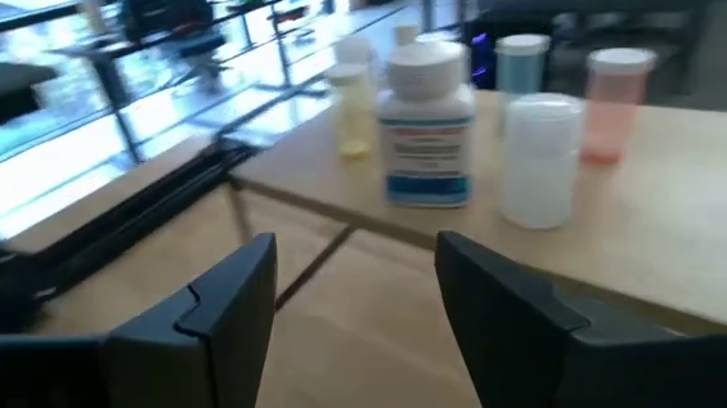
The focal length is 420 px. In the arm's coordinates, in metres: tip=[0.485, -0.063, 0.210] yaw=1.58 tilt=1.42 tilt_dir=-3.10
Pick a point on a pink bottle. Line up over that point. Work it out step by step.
Pink bottle: at (622, 64)
Spot straight below the gripper: below the picture
Gap right in the picture ≈ 0.145 m
Gap up in the picture ≈ 0.133 m
Picture right, in the arm's axes = (cos(yaw), sin(yaw)) = (cos(1.58), sin(1.58)) = (-0.009, 1.000)
Picture up, in the arm's axes = (-sin(yaw), cos(yaw)) = (-1.000, -0.009)
Move = gap right × picture right + gap up × picture up = 0.145 × (-0.009, 1.000) + 0.133 × (-1.000, -0.009) = (-0.134, 0.144) m
New position = tip + move = (0.485, -0.063) + (-0.134, 0.144) = (0.351, 0.081) m
Length of the move = √((-0.134)² + 0.144²) = 0.197 m
Lined up to begin with (within 0.02 m)? 0.197 ≥ 0.02, so no
